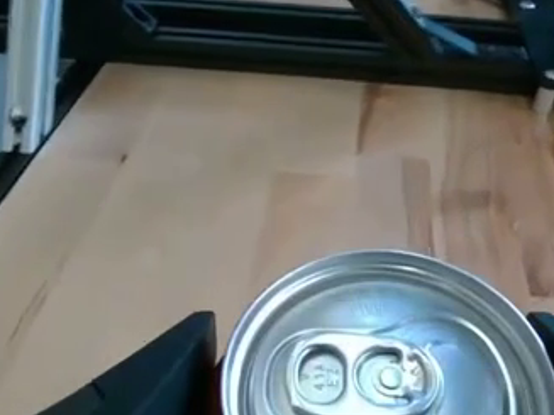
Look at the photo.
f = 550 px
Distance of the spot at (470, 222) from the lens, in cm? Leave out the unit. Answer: 28.1
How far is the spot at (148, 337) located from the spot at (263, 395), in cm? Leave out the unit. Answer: 16.6
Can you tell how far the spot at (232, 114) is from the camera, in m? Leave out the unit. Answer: 0.361
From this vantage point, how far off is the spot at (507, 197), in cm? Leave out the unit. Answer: 29.5
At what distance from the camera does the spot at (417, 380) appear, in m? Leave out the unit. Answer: 0.084
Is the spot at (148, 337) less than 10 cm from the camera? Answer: no
